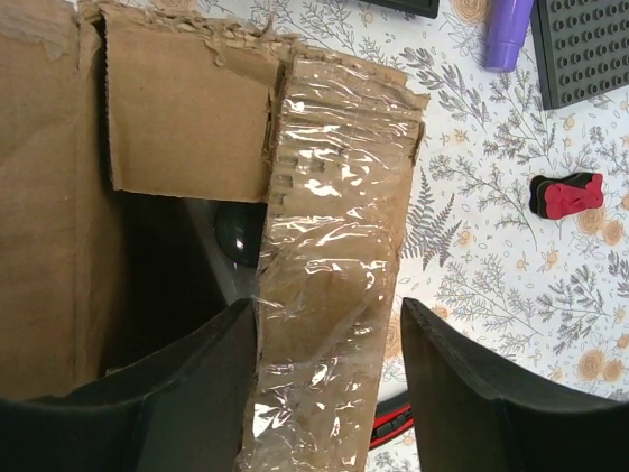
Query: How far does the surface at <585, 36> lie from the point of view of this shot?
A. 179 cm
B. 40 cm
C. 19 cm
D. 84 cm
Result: B
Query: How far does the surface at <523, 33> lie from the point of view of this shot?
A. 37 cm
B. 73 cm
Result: A
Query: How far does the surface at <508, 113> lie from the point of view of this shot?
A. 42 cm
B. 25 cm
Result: A
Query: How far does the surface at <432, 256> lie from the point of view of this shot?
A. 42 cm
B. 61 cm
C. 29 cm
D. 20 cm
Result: A
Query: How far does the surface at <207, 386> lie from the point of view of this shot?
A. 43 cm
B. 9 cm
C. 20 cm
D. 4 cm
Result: B
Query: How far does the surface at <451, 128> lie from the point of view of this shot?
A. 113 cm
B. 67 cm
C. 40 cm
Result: C
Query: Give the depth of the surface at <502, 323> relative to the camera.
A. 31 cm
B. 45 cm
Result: B
